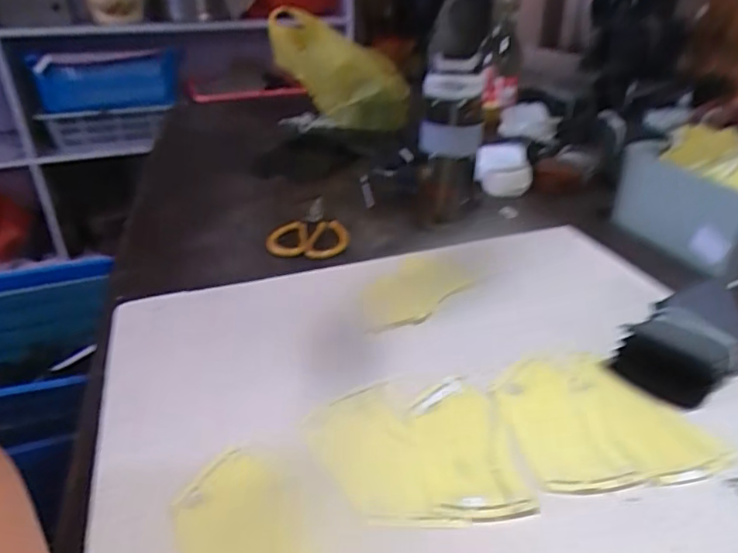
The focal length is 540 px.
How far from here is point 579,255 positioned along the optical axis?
25.11 inches

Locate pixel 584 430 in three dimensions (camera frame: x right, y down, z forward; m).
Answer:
(0.166, 0.119, 0.415)

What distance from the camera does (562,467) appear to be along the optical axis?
15.41 inches

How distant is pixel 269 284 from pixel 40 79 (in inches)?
63.40

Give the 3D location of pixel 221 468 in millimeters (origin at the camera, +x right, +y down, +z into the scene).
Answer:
(-109, 141, 396)

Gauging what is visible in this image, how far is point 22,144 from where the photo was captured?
1.834 m

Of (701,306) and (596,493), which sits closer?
(596,493)

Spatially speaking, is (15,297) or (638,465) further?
(15,297)

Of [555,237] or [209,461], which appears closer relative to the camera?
[209,461]

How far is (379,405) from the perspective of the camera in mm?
449

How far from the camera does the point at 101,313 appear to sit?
145.4 cm

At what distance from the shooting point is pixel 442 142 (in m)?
0.709

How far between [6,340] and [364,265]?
1.268 m

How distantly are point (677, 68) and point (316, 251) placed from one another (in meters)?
0.881

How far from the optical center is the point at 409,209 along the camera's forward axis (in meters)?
0.781

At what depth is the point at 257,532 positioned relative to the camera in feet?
1.142

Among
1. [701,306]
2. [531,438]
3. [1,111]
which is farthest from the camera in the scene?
[1,111]

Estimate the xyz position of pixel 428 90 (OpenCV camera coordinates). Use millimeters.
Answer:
(71, -223, 644)

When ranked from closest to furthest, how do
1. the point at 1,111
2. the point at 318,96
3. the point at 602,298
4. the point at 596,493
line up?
the point at 596,493
the point at 602,298
the point at 318,96
the point at 1,111

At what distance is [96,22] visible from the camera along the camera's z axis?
1.807m

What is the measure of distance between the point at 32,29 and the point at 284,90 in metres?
0.814

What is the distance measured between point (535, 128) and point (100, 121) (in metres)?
1.554

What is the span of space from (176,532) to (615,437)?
322 millimetres
